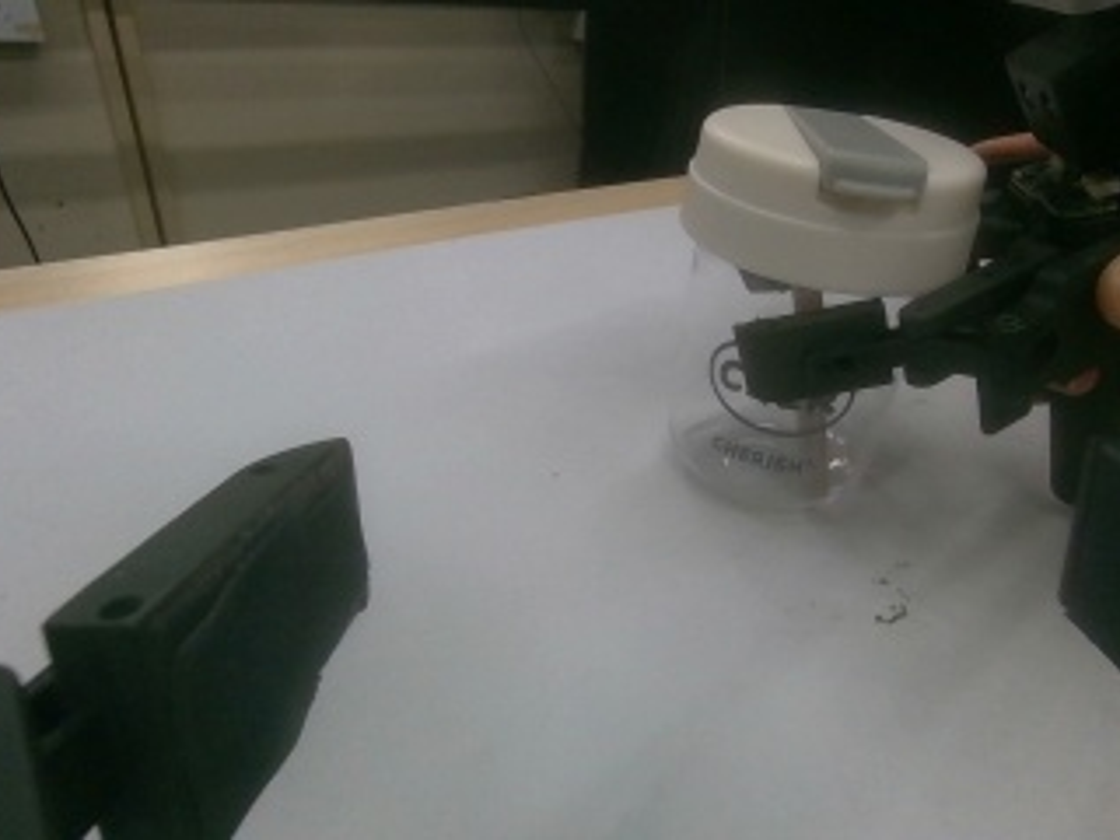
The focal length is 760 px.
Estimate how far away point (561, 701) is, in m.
0.184
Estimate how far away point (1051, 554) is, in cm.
25.3
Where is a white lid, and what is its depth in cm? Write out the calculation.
Location: (831, 197)
Edge pixels: (690, 181), (974, 221)
Size in pixels = √((974 − 690)² + (221 − 181)²) = 287 px
Physical size ≈ 7.4 cm
Distance from the camera = focal length × physical size / size in pixels = 760 × 7.4 / 287 = 19.6 cm
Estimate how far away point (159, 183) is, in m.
1.279
